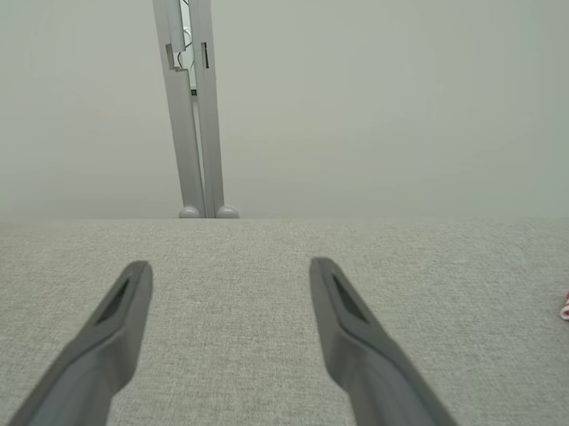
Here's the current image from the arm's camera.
Input: Which is nearer to us in this shot, pixel (x=402, y=43) or pixel (x=99, y=205)?
A. pixel (x=99, y=205)
B. pixel (x=402, y=43)
Output: B
Input: Which is nearer to us in this shot, pixel (x=70, y=197) or pixel (x=190, y=67)?
A. pixel (x=190, y=67)
B. pixel (x=70, y=197)
Output: A
Input: Which is nearer to us in this shot, pixel (x=247, y=260) or pixel (x=37, y=85)?
A. pixel (x=37, y=85)
B. pixel (x=247, y=260)
Output: B
Input: Looking at this photo, what's the depth of pixel (x=198, y=236)?
A. 13.5 centimeters
B. 8.4 centimeters
C. 34.3 centimeters
D. 21.5 centimeters
Output: C
